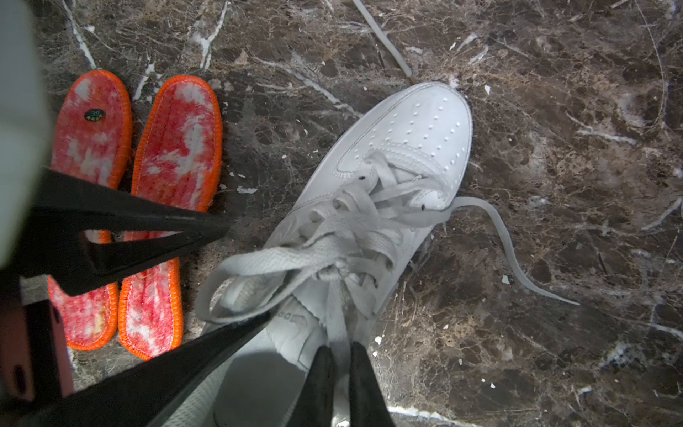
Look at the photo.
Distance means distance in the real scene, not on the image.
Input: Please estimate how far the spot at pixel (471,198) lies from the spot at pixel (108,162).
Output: 0.318m
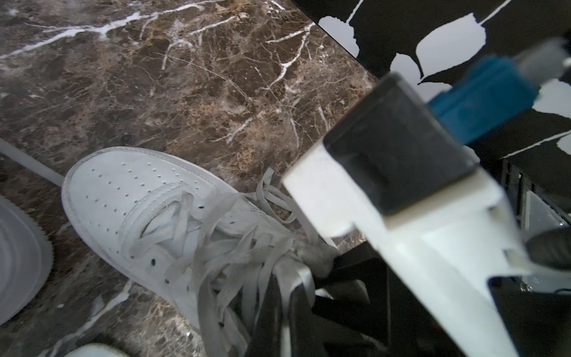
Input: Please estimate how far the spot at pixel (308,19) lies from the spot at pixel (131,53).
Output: 0.290m
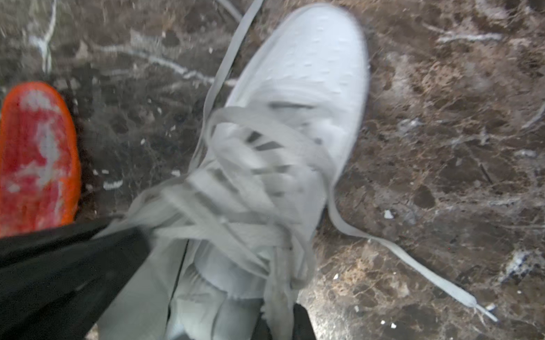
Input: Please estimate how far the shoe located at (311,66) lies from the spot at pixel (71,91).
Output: 0.223m
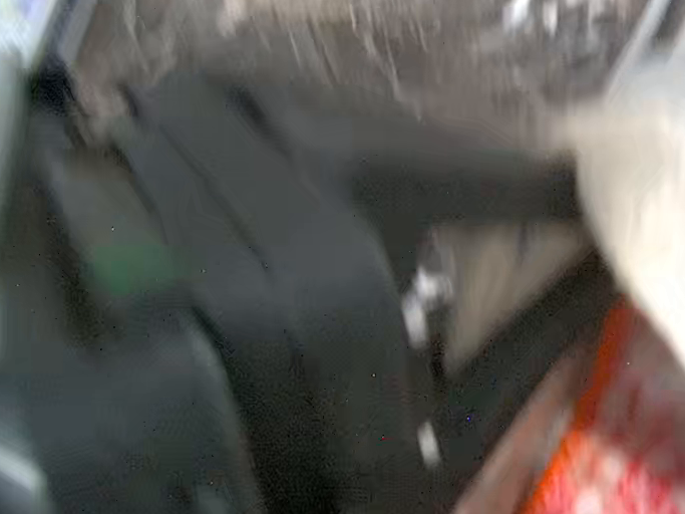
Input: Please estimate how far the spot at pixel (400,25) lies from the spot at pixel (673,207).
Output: 0.183m
